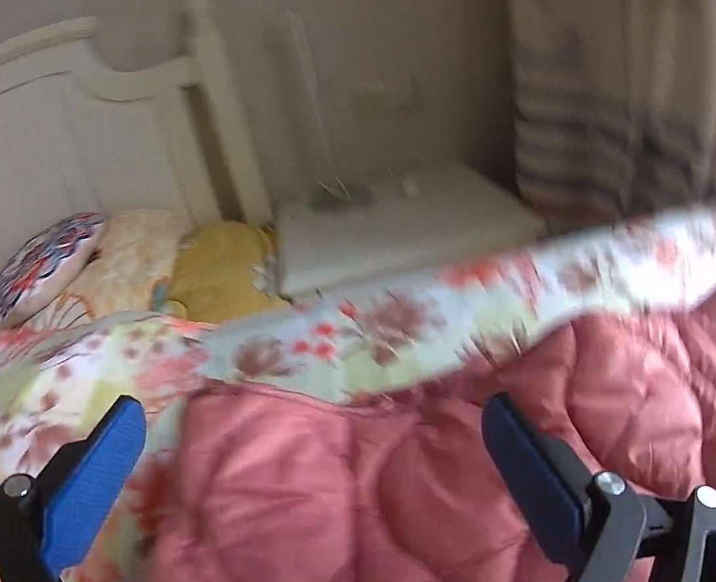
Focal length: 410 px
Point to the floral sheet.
x=349, y=326

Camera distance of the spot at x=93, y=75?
70.9 cm

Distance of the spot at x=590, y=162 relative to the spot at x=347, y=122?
57.3 cm

